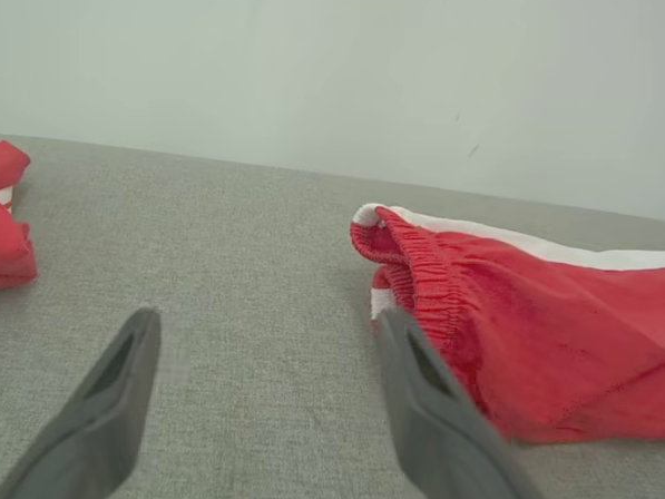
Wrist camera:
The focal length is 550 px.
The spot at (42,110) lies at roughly 51.2 cm from the camera.
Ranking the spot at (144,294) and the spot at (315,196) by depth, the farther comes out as the spot at (315,196).
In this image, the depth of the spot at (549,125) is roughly 62.5 cm.
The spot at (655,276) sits 33.1 cm from the camera.
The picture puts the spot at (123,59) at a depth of 50.5 cm.
